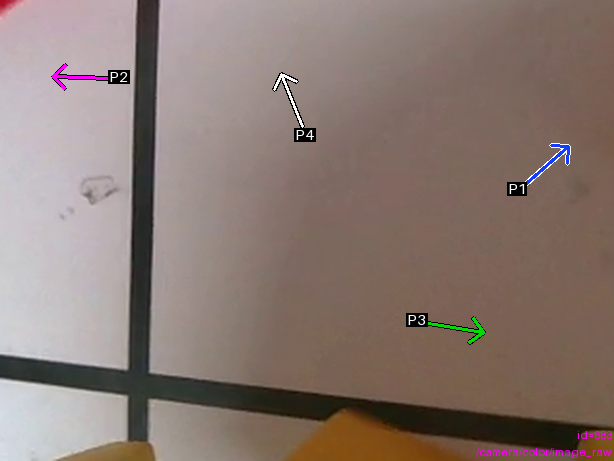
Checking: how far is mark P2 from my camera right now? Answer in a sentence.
Its depth is about 12.3 cm.

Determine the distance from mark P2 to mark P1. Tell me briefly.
Around 8.0 cm, point to point.

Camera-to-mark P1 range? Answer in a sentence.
The camera is 9.7 cm from mark P1.

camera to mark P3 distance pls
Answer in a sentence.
It's roughly 10.2 cm from the lens.

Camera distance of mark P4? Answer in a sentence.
Its depth is about 11.0 cm.

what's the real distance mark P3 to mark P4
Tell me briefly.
approx 4.6 cm

